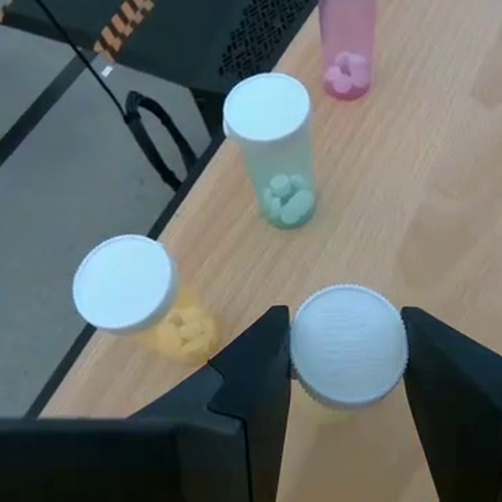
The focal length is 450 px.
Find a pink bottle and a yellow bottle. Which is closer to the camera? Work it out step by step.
Pink bottle: at (345, 82), depth ≈ 20.8 cm
Yellow bottle: at (134, 301), depth ≈ 11.5 cm
Comparison: 11.5 < 20.8
Answer: yellow bottle
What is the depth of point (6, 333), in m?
1.126
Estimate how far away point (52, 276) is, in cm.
117.9
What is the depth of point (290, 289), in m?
0.175
